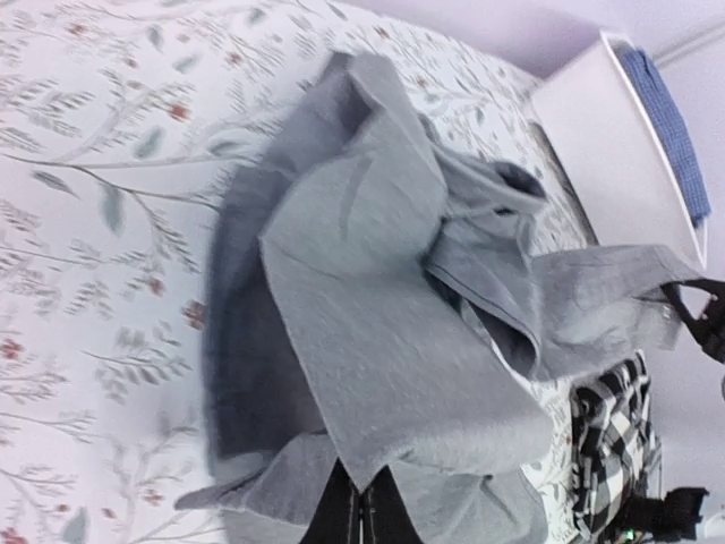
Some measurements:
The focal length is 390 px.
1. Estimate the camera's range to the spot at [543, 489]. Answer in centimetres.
About 36.3 cm.
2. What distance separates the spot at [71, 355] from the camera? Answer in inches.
About 7.3 in.
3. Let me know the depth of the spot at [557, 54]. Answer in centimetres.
About 52.0 cm.
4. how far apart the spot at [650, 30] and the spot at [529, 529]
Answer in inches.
About 30.3 in.
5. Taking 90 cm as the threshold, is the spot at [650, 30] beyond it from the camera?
Nope.
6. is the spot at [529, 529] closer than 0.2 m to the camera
Nope.
